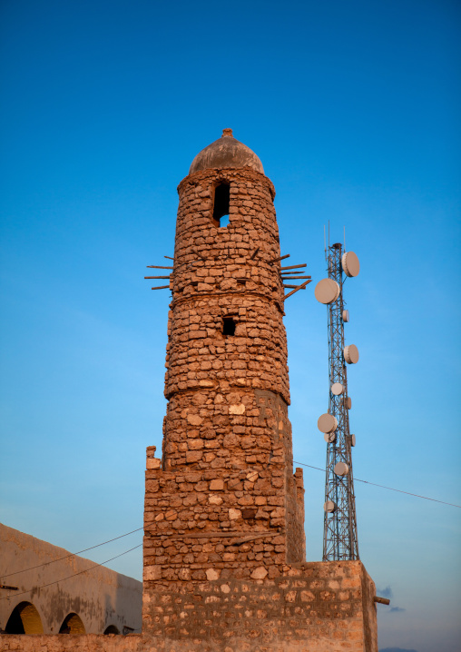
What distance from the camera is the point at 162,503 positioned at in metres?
10.3

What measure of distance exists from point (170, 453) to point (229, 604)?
244cm

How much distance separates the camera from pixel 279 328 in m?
11.8

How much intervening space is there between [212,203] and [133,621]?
14.8 metres

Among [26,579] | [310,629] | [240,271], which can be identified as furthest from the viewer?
[26,579]

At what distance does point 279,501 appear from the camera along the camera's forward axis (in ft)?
32.8

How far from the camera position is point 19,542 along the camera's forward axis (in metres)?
13.5

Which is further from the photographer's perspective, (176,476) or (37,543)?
(37,543)

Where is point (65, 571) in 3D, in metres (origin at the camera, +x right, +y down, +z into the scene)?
(-3.84, 5.72, 15.72)

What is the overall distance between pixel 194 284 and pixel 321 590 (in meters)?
5.33

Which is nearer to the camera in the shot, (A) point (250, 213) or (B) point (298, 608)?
(B) point (298, 608)

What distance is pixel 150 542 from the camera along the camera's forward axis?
1014cm

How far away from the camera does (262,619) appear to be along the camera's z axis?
30.7 ft

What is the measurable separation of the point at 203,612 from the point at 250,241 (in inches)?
240

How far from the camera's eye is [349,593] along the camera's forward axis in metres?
9.24

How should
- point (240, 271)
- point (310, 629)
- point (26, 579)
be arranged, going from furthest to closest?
point (26, 579), point (240, 271), point (310, 629)

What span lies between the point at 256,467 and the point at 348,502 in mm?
13456

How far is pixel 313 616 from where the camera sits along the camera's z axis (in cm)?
923

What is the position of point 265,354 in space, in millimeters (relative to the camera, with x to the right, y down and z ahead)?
(583, 477, 11250)

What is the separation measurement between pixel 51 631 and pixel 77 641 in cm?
551

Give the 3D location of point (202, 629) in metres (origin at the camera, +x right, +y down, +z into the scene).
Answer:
(-0.39, 4.27, 9.48)

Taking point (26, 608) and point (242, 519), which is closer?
point (242, 519)

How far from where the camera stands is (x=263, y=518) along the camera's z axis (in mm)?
9961
